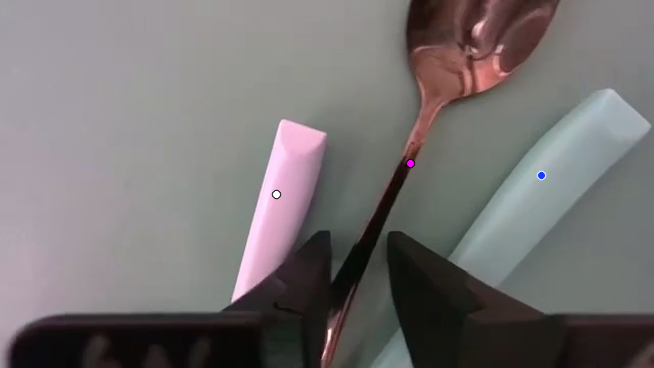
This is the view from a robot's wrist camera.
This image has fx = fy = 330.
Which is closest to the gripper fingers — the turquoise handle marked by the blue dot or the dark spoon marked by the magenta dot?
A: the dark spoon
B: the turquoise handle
A
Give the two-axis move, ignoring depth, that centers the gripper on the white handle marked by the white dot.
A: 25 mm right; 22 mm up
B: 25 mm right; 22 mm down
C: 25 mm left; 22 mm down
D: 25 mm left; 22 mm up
D
